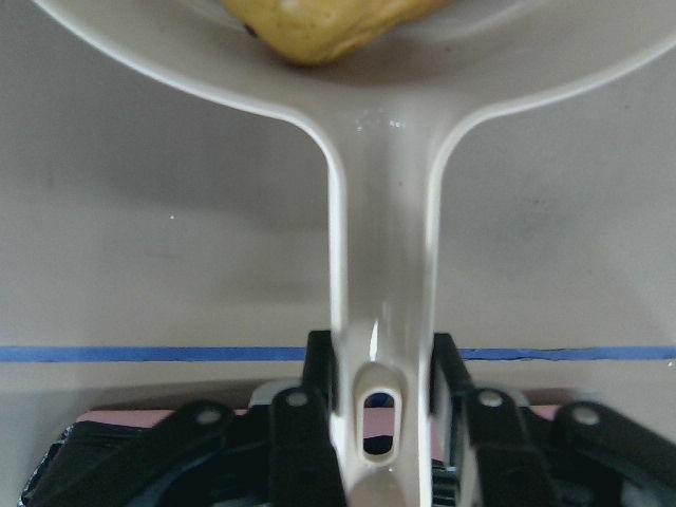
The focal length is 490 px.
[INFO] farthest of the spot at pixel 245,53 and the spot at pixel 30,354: the spot at pixel 30,354
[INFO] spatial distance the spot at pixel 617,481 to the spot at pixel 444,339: 2.5 inches
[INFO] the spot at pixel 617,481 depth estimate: 3.7 inches
